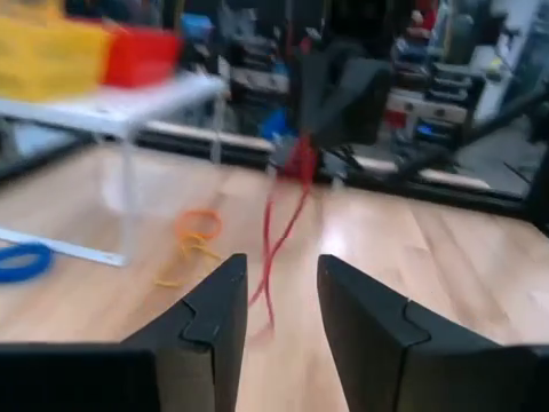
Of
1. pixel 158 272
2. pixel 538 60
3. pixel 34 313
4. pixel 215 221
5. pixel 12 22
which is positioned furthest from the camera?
pixel 538 60

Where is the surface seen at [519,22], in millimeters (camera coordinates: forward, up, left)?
(3551, 1694, -2256)

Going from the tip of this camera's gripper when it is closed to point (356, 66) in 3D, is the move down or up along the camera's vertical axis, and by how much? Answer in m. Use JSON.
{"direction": "up", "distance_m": 0.111}

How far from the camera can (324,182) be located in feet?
2.00

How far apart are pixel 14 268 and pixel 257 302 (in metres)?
0.21

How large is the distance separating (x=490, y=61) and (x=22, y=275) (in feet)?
13.90

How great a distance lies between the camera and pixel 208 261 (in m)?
0.36

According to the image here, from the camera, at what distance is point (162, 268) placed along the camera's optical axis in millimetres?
341

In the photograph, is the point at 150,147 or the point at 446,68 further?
the point at 150,147

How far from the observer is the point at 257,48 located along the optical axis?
282 millimetres

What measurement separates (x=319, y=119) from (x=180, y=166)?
40.7 centimetres

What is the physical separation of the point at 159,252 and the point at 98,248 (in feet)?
0.19

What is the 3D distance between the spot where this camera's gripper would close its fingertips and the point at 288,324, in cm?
20.8

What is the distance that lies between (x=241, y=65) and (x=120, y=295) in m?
0.21

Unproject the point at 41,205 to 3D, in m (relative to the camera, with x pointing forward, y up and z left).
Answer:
(0.406, 0.001, 0.267)

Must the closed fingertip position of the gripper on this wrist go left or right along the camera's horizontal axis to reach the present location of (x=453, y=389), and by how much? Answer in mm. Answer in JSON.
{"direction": "right", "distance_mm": 19}

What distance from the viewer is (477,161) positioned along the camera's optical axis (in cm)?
377.3

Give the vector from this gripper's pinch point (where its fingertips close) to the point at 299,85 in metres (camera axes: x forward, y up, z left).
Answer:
(0.151, 0.104, -0.014)

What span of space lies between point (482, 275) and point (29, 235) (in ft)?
1.59

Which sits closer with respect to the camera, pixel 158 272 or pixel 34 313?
pixel 34 313

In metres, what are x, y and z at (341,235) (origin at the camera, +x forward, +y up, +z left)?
(0.459, -0.036, -0.081)

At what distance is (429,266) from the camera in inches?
16.79

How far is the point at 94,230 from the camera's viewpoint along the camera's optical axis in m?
0.38

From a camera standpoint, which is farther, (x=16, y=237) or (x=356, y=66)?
(x=16, y=237)

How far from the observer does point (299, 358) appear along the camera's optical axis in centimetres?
27.2

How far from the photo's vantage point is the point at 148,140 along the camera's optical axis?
2.061ft

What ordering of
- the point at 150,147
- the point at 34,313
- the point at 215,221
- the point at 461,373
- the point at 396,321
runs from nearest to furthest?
the point at 461,373 → the point at 396,321 → the point at 34,313 → the point at 215,221 → the point at 150,147
